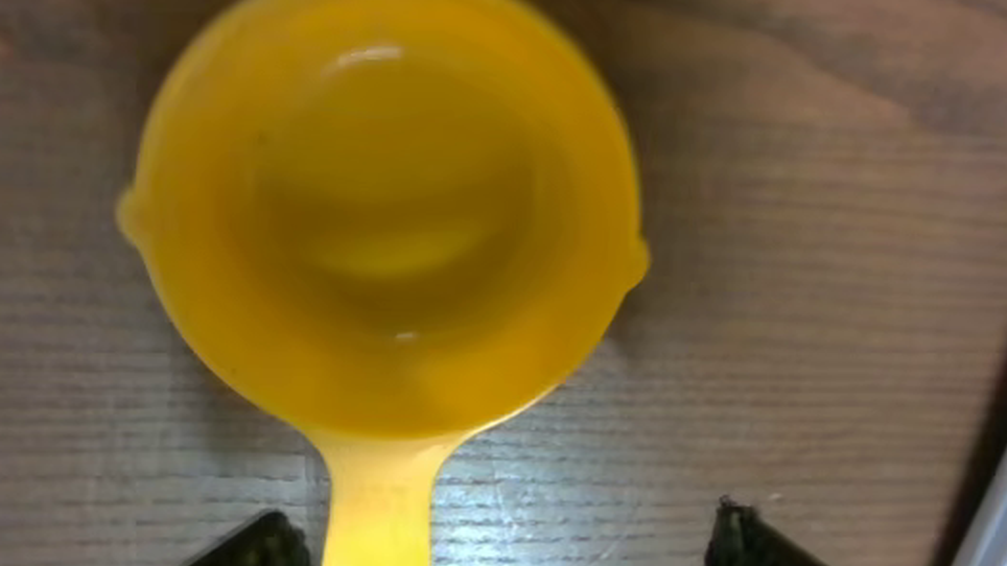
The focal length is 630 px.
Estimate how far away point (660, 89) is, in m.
0.114
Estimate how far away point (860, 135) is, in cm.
12.3
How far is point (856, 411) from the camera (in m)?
0.142
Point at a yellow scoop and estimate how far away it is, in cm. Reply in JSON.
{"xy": [378, 215], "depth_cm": 10.4}
